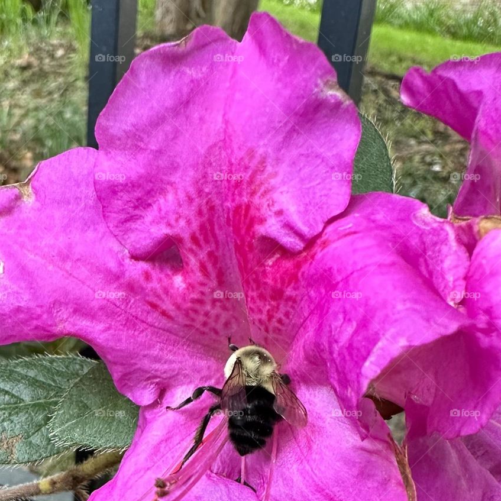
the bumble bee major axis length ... 2 centimeters.
